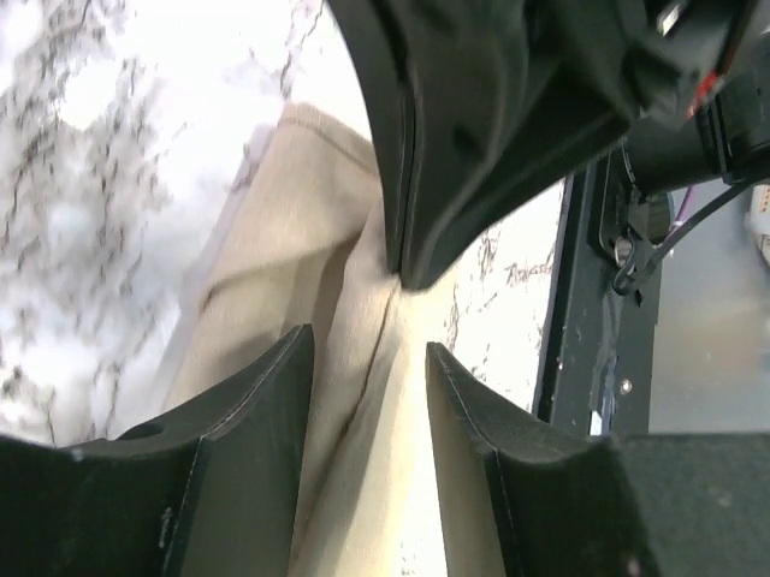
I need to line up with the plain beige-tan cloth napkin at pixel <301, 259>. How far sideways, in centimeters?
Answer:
I'd say 2.4 cm to the left.
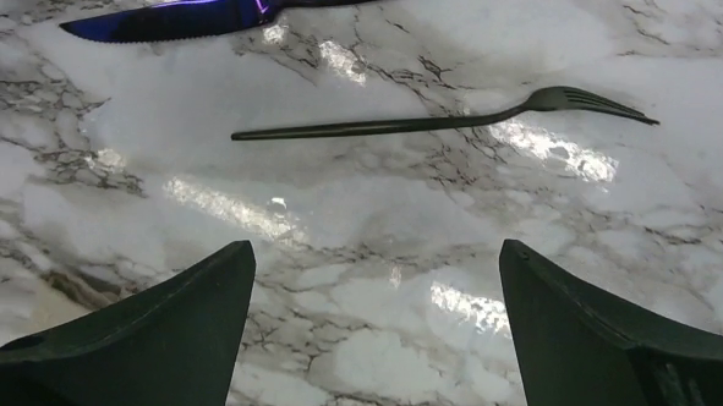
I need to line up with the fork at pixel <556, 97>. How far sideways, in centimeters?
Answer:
I'd say 9.0 cm to the right.
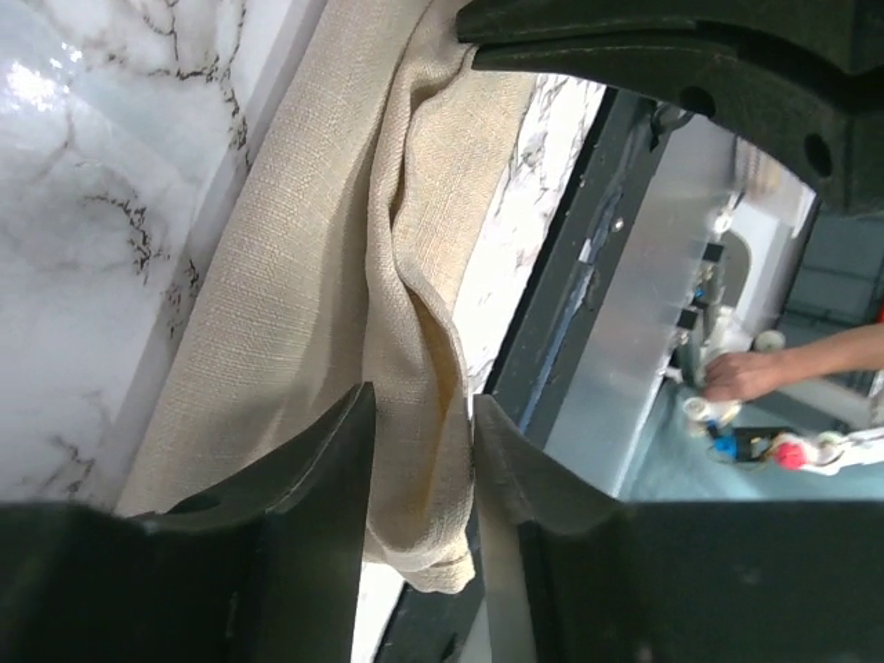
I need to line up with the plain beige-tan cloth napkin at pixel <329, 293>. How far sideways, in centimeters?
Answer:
I'd say 2.8 cm to the left.
